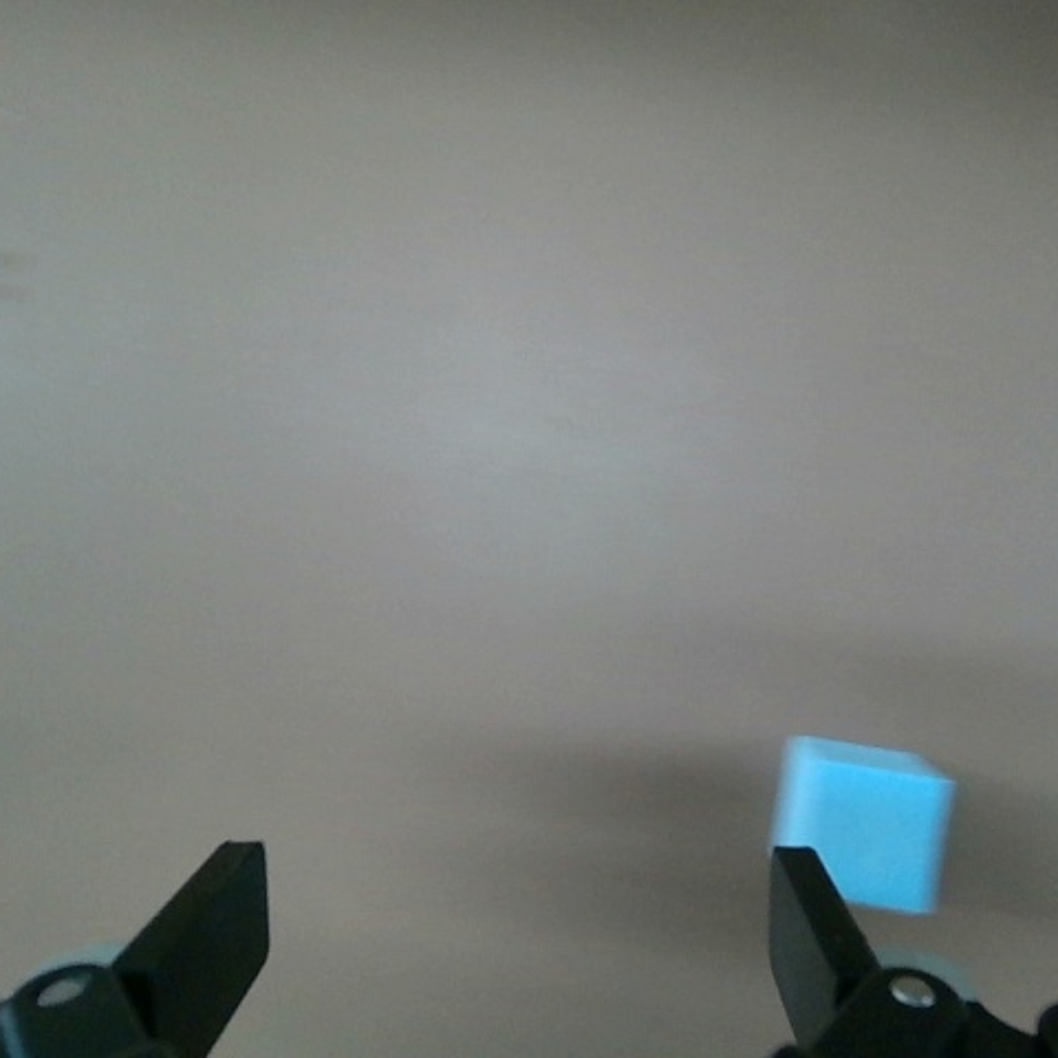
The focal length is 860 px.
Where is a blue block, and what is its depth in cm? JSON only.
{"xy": [869, 805], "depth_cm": 38.3}
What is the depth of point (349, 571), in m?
0.46
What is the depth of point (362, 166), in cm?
45.9
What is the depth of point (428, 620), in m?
0.46
